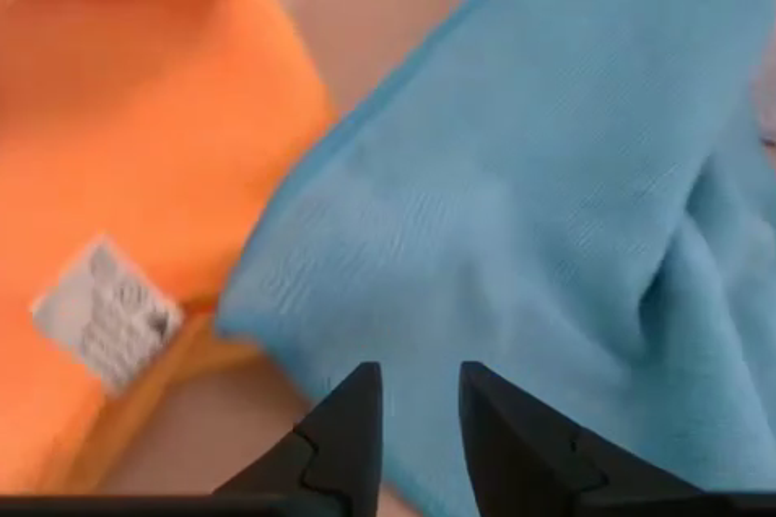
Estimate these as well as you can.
The left-right offset of the blue towel near (524,225) with respect to the end effector is 0.038m to the right.
Along the gripper's pointing direction, the blue towel near (524,225) lies ahead of the fingertips by 0.072m.
In the end effector frame, the vertical misalignment between the approach axis and the blue towel near (524,225) is 0.019m up.
